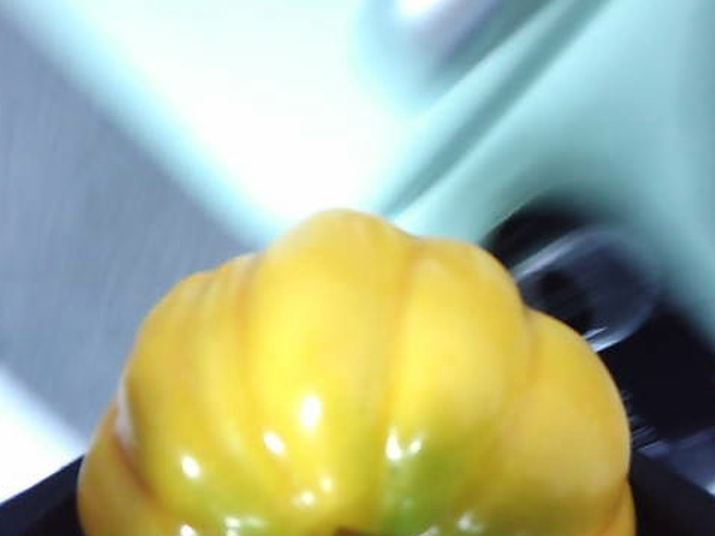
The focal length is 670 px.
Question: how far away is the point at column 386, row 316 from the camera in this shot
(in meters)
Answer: 0.082

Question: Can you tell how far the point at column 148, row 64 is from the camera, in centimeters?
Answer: 17.6

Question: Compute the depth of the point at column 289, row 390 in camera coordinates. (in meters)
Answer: 0.078

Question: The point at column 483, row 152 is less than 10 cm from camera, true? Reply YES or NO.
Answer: NO

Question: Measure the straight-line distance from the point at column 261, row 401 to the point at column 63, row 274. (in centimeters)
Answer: 23.2

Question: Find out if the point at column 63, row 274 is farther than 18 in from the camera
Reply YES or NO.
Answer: NO

